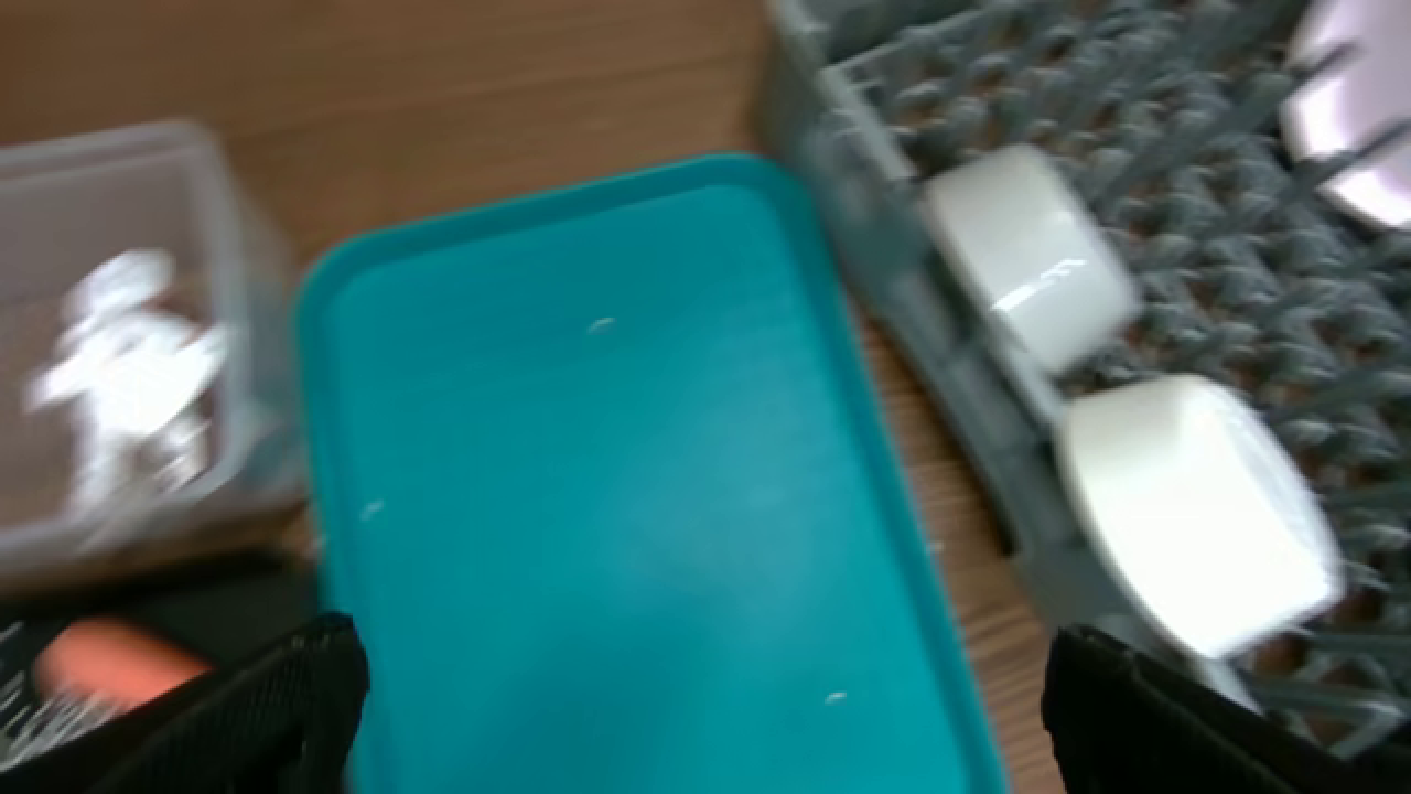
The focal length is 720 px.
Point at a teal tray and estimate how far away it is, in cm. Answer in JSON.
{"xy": [629, 572], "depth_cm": 37.9}
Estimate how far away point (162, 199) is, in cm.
36.2
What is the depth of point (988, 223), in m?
0.311
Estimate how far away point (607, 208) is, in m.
0.439
